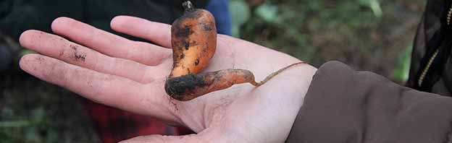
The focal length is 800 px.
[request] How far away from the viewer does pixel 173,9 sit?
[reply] About 620 mm.
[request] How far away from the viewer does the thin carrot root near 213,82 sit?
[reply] About 488 mm.
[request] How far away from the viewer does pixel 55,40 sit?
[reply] About 530 mm.
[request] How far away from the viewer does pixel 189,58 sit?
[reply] About 521 mm.
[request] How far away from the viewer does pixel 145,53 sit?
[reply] About 548 mm.
